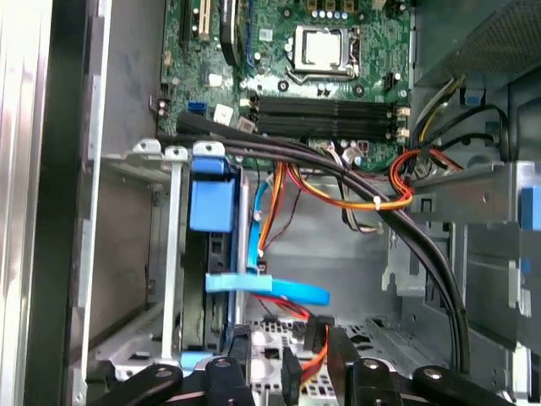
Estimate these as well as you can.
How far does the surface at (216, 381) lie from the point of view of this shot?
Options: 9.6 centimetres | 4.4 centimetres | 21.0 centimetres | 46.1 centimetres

9.6 centimetres

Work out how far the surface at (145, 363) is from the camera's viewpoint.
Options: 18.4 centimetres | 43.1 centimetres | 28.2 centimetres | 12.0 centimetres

18.4 centimetres

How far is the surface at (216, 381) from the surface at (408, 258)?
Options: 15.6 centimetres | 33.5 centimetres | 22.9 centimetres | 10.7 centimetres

22.9 centimetres

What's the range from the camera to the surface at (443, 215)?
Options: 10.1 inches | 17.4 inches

10.1 inches

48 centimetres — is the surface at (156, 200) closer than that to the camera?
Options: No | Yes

Yes

